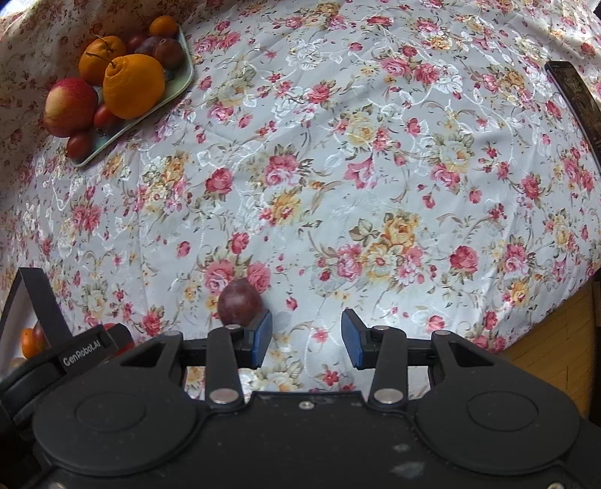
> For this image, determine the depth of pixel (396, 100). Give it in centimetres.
Around 21.2 cm.
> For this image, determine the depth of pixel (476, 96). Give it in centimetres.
Around 20.5 cm.
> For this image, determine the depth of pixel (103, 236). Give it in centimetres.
Around 22.8 cm.
